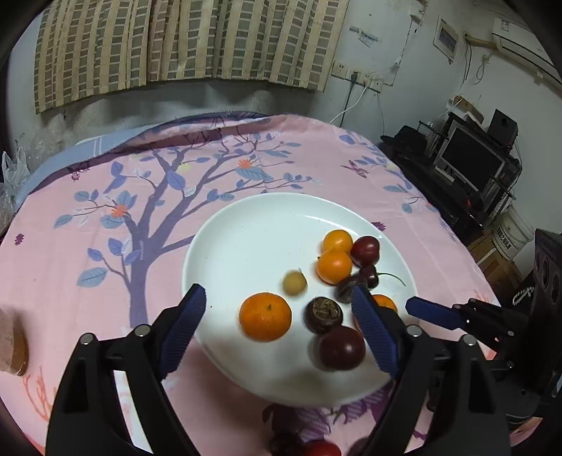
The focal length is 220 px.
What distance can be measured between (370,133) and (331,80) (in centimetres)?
41.4

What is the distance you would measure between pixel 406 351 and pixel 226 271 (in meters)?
0.18

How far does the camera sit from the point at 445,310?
0.418 feet

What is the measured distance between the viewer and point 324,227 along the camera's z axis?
284 millimetres

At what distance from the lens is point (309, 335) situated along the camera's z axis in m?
0.18

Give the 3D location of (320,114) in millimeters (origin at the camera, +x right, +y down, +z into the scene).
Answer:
(215, -595, 974)

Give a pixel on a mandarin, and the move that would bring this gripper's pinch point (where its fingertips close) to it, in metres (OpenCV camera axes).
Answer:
[265,316], offset (-0.009, 0.032, 0.027)

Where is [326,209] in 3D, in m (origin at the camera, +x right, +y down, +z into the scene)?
(0.066, -0.030, 0.291)

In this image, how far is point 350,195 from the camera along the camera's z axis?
1.225 feet

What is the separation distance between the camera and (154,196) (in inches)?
10.88

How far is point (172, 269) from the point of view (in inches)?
8.08

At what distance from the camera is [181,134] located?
1.275 feet

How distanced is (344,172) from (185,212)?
331 mm

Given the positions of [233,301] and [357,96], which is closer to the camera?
[233,301]

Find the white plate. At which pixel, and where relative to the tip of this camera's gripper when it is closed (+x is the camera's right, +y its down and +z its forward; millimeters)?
[246,225], offset (-37, -42, 123)

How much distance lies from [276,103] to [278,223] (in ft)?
2.80

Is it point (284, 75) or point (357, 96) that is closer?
point (284, 75)

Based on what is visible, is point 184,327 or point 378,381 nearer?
point 184,327

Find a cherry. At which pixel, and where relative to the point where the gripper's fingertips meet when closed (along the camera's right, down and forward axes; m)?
[369, 275], offset (0.101, 0.015, 0.090)

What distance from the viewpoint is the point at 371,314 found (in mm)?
88
